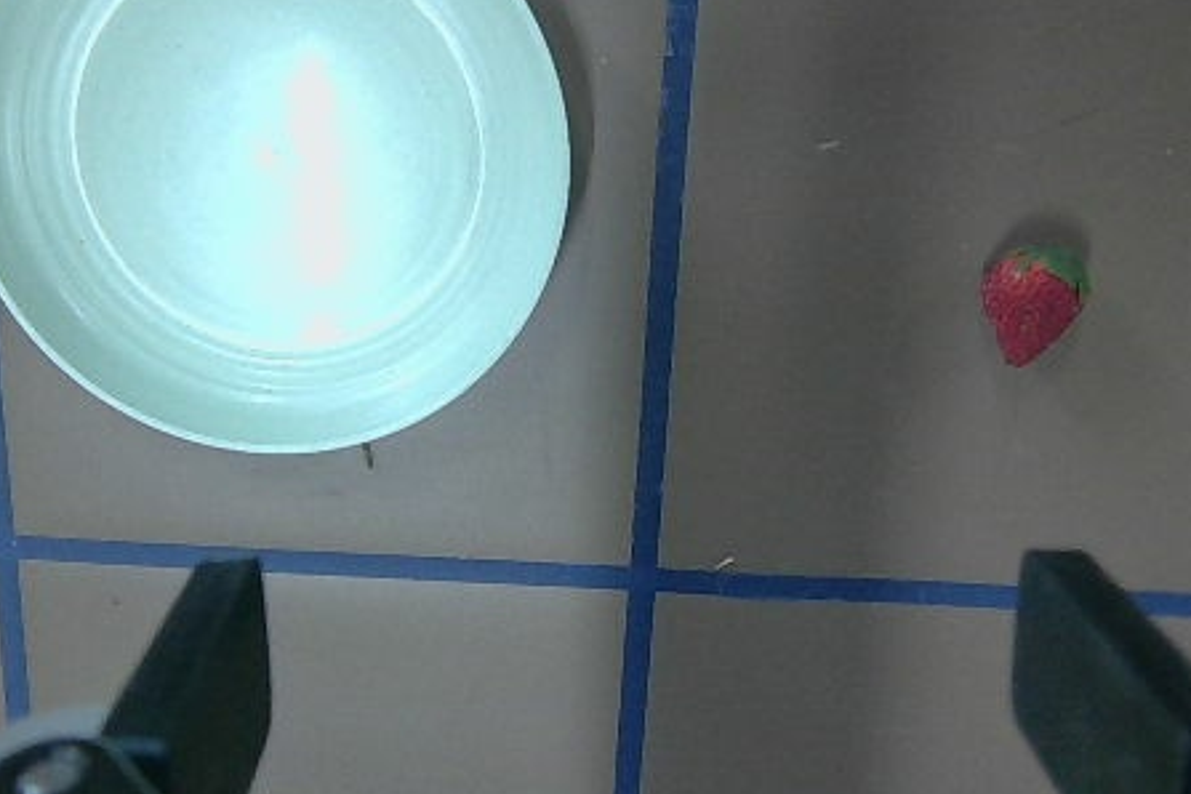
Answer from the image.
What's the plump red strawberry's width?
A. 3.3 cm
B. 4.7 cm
A. 3.3 cm
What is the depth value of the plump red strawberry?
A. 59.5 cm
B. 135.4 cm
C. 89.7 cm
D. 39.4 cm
D. 39.4 cm
